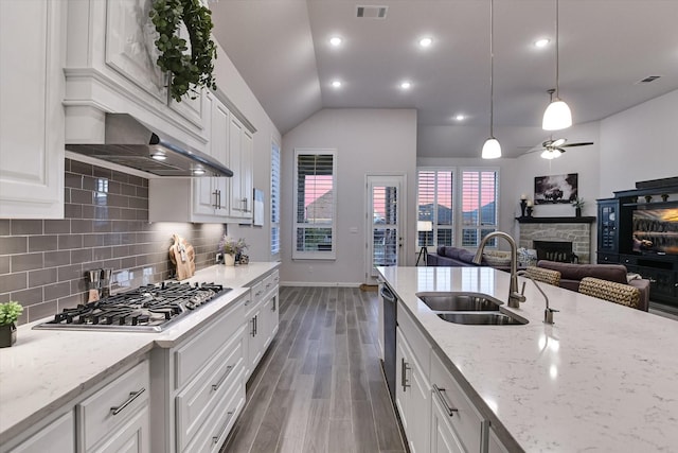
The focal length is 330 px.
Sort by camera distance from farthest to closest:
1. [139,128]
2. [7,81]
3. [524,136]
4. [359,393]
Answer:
[524,136], [359,393], [139,128], [7,81]

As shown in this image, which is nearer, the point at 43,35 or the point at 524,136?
the point at 43,35

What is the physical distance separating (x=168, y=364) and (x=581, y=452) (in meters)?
1.26

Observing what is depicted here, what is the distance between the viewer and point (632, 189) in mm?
6547

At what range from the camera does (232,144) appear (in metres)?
2.94

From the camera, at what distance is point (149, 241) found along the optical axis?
2150 millimetres

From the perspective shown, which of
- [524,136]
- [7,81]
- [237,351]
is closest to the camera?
[7,81]

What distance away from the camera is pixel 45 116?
106 centimetres

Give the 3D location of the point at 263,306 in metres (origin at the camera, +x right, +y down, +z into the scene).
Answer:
(-0.68, 0.71, 2.93)

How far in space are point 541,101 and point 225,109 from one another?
6269 millimetres

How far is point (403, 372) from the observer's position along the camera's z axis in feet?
6.34

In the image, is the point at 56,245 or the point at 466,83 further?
the point at 466,83

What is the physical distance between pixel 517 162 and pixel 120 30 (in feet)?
31.6

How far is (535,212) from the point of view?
861 cm

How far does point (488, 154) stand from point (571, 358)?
2.96 meters

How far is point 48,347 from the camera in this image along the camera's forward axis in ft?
3.60

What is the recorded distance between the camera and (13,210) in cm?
95

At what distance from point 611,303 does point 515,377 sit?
4.44 ft

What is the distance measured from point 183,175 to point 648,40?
19.2ft

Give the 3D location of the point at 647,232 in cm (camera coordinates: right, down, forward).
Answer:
(571, 12, 606)

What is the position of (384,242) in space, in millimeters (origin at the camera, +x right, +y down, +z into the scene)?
(942, 333, 6863)

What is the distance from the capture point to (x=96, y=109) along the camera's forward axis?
1.19m

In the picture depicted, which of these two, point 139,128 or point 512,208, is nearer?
point 139,128
